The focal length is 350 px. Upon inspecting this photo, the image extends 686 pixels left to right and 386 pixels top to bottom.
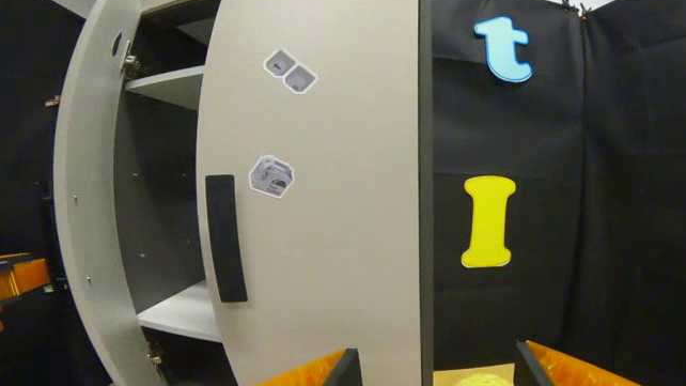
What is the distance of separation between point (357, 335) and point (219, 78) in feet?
1.228

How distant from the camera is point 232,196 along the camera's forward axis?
34.7 cm

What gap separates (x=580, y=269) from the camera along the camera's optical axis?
35.40 inches

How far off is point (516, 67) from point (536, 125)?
0.228 metres

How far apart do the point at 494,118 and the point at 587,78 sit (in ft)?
1.365

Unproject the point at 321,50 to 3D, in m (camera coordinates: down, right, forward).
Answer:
(-0.185, -0.033, 0.368)

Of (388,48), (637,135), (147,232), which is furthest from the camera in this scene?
(637,135)

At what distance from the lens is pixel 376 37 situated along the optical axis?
0.377 meters

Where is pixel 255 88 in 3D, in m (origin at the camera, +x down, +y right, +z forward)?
(-0.129, -0.101, 0.357)

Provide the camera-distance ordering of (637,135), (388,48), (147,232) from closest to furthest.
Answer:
(388,48), (147,232), (637,135)

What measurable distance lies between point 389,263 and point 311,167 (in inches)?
6.07

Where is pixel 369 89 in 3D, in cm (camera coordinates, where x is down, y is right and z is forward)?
(-13.6, 2.6, 37.9)

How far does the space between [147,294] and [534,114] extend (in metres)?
1.168

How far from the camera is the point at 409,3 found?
0.382 meters

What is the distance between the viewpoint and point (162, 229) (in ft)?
2.069

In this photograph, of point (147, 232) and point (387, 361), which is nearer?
point (387, 361)

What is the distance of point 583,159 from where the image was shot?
3.025 ft

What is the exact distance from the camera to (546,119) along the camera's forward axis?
0.939 meters

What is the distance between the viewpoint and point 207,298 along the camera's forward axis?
2.090 ft

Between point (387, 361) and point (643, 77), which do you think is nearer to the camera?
point (387, 361)

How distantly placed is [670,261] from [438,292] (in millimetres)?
682

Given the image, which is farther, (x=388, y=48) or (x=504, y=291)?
(x=504, y=291)

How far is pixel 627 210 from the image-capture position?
72.5cm
